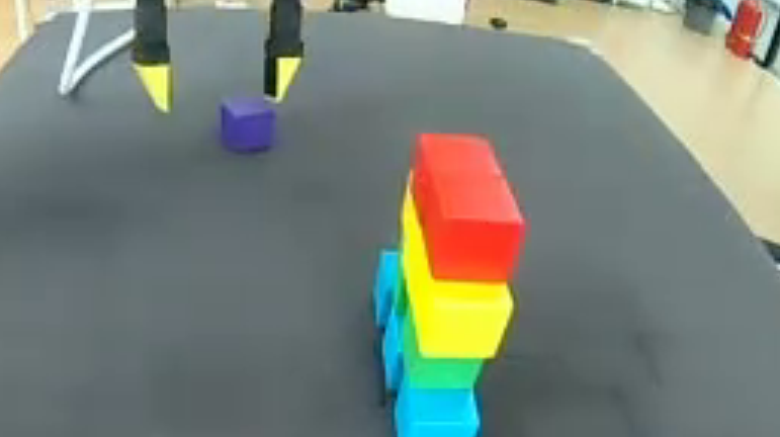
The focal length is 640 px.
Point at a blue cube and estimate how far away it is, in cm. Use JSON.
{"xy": [435, 420], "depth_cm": 26.9}
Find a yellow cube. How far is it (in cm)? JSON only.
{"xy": [462, 320], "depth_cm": 24.0}
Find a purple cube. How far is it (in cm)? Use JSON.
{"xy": [247, 116], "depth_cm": 44.2}
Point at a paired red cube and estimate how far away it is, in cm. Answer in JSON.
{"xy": [462, 198], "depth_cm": 23.3}
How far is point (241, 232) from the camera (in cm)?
39.1
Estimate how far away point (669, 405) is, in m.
0.323
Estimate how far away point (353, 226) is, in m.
0.407
